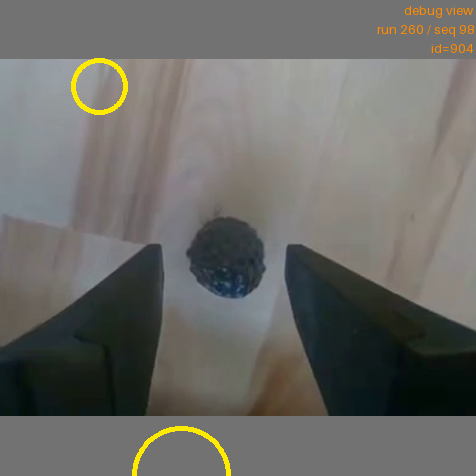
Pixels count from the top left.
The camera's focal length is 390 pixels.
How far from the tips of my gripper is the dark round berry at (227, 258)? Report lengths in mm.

About 3mm.

